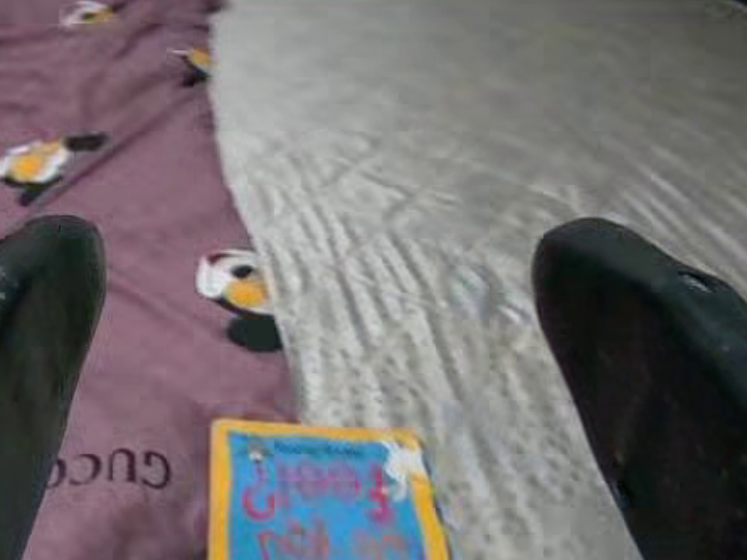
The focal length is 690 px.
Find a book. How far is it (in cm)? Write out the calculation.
Location: (323, 523)
Edges: (209, 517), (439, 517)
Apparent size = 439 - 209 = 230 px
Actual size ≈ 16.1 cm
Distance = focal length * actual size / apparent size = 690 * 16.1 / 230 = 48.3 cm
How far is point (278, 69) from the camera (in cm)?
108.3
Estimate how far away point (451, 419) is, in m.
0.555
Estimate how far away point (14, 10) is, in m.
1.067
